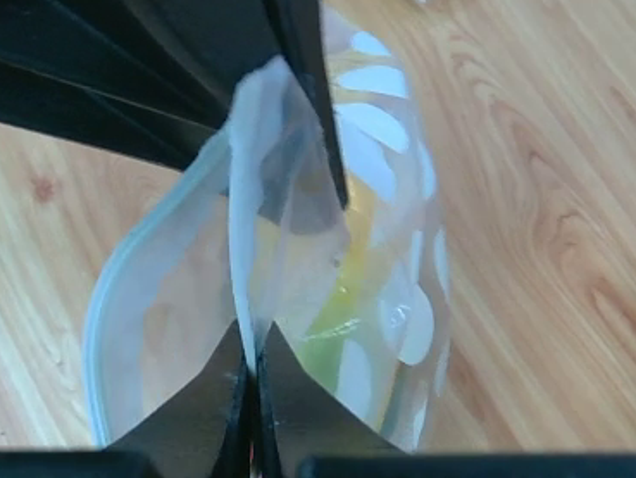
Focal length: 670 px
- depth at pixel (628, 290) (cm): 38.6
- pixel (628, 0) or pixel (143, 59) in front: pixel (143, 59)
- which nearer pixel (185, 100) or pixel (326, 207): pixel (185, 100)
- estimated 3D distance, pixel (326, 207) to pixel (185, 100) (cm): 4.1
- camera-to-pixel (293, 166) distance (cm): 11.0
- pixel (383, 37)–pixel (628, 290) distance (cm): 20.4
